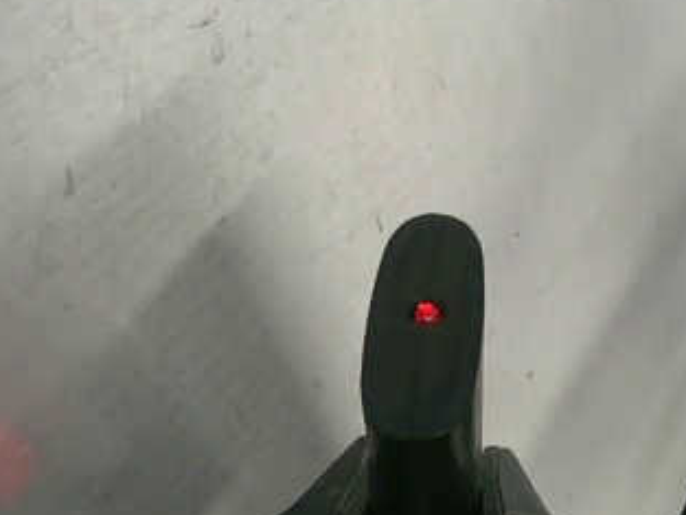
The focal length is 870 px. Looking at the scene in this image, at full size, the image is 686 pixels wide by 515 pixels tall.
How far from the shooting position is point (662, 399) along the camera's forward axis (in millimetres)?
323

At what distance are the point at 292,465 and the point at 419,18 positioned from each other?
0.330 ft

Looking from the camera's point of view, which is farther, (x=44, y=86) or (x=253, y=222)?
(x=253, y=222)

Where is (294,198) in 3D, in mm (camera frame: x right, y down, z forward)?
(-9, -11, 169)

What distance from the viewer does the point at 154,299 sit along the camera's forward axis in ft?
0.479

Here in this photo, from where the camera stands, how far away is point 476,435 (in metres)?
0.101

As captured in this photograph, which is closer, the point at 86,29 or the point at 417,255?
the point at 417,255

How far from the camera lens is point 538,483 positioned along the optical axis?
0.816 feet

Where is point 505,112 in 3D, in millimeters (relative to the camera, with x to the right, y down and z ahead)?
(42, -37, 224)

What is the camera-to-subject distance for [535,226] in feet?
0.784

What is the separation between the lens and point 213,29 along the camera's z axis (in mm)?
154

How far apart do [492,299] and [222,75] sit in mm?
99

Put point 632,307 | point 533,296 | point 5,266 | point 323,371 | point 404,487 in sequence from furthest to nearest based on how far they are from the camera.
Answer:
point 632,307 → point 533,296 → point 323,371 → point 5,266 → point 404,487

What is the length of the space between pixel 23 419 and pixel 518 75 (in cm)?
15.2

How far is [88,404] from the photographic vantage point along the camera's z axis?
137mm

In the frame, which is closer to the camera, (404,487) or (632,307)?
(404,487)

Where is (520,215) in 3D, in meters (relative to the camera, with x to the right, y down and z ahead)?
(0.048, -0.011, 0.232)

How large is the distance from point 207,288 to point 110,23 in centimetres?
4.4

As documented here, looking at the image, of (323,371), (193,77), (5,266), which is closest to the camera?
(5,266)

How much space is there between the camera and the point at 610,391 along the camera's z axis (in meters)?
0.284

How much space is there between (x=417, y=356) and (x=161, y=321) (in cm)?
6.1

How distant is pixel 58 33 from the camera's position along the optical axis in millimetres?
133

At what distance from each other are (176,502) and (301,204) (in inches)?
2.36
